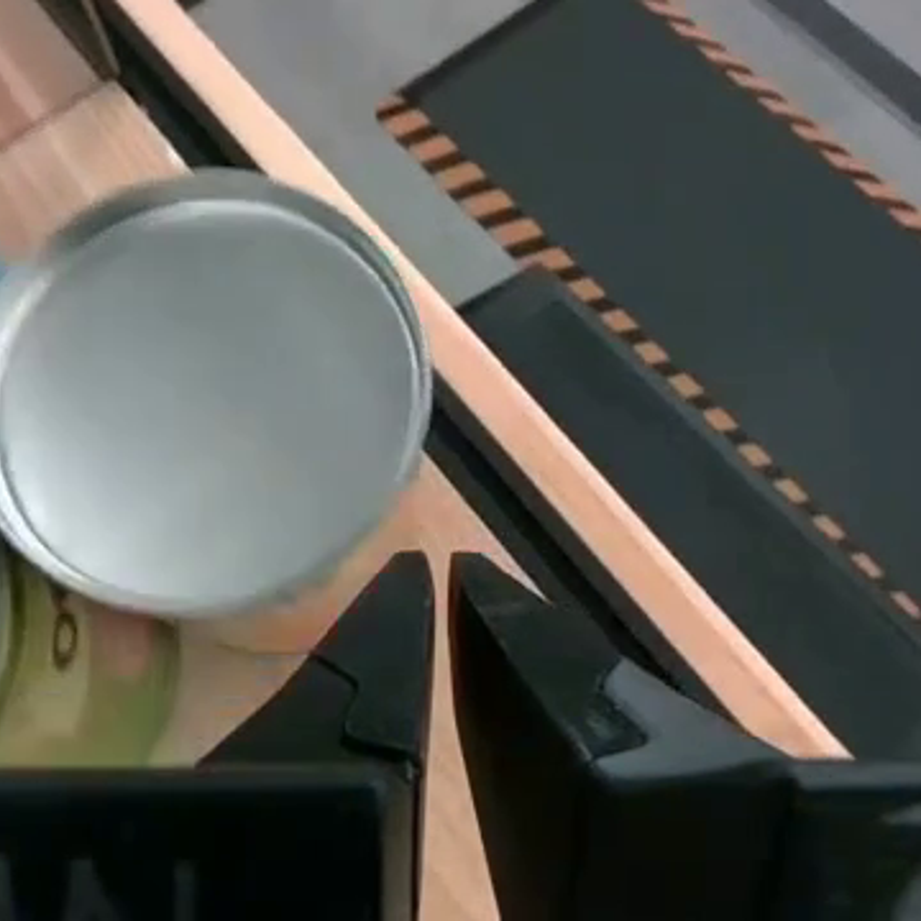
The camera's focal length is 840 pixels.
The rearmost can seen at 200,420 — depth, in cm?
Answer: 11.8 centimeters
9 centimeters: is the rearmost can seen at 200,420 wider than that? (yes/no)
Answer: no
